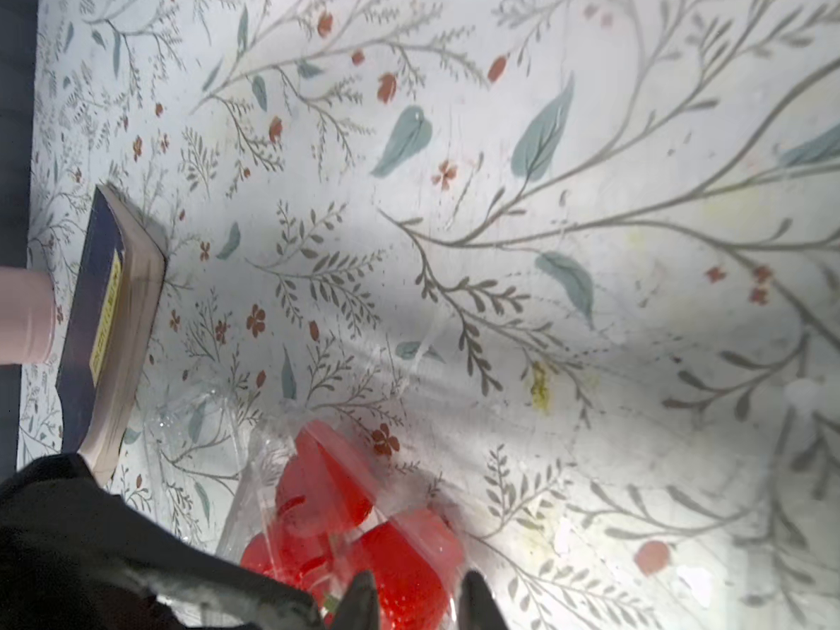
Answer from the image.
Moving straight along its axis, the tool tip reaches the level of the strawberry at (411, 592) after 3 centimeters.
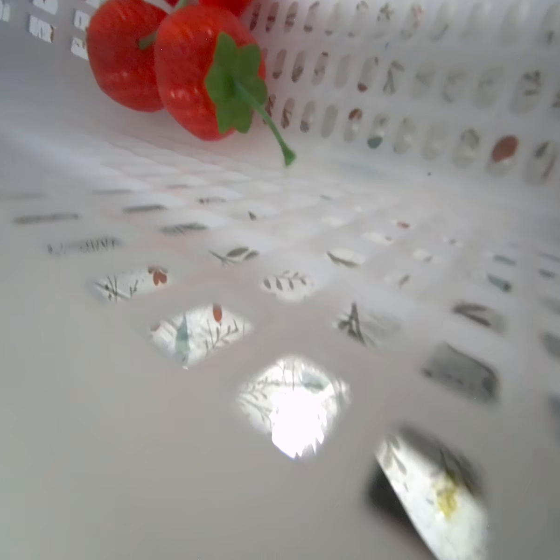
Moving straight along its axis, the tool tip reaches the level of the strawberry at (123, 20) after 8 centimeters.
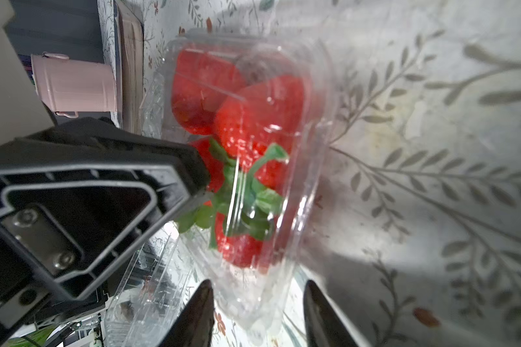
Moving straight along its axis, the tool tip reaches the level of the strawberry at (243, 124) after 2 centimeters.
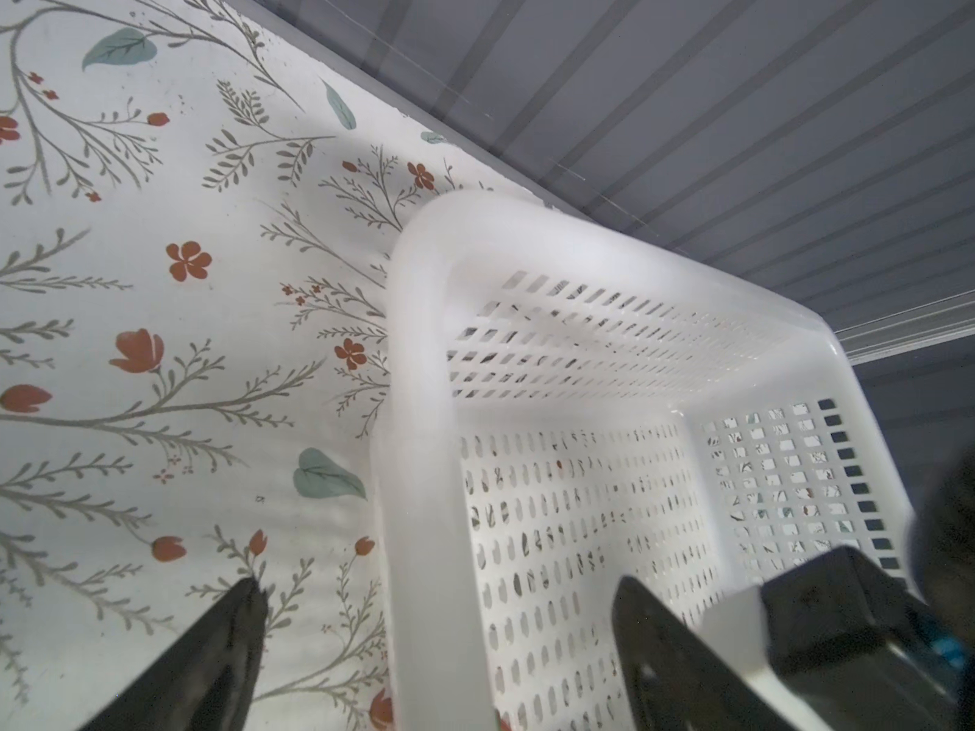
Moving straight along its axis, the tool tip reaches the level of the white basket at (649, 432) after 19 centimeters.
